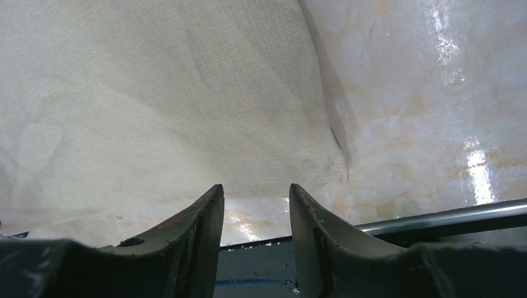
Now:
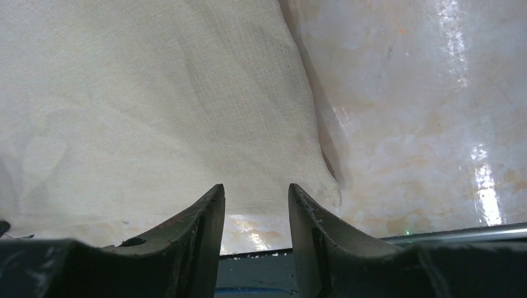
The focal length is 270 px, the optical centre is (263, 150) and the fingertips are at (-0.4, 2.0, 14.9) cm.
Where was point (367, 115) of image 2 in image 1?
[352, 98]
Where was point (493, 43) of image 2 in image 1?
[469, 20]
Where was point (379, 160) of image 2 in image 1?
[365, 143]
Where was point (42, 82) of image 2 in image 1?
[36, 64]
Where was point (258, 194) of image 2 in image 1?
[261, 175]
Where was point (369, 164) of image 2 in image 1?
[356, 148]
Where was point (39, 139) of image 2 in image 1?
[34, 126]
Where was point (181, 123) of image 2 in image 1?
[182, 101]
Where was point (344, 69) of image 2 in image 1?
[328, 51]
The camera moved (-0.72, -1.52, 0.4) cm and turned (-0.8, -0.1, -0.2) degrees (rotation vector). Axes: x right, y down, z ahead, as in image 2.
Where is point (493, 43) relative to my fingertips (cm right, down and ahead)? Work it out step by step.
Same point in image 1: (469, 20)
Lens distortion: small
Corrected for the turn = (469, 20) rotated by (0.8, 0.1, 0.2) degrees = (472, 16)
Disparity in y = 16 - 43 = -27 px
Pixels from centre = 16 - 150 = -134 px
Depth = (focal length * move down - pixels from centre * move ahead) / disparity = (270 * (-1.52) - (-134) * 0.4) / (-27) = (-410.4 - (-53.6)) / (-27) = -356.8 / (-27) = 13.2 cm
Right of the camera ≈ 11.4 cm
Down from the camera ≈ -5.4 cm
Offset = (right, down, depth) - fingertips = (11.4, -5.4, 13.2) - (-0.4, 2.0, 14.9) = (11.8, -7.4, -1.7) cm
Between the fingers? no
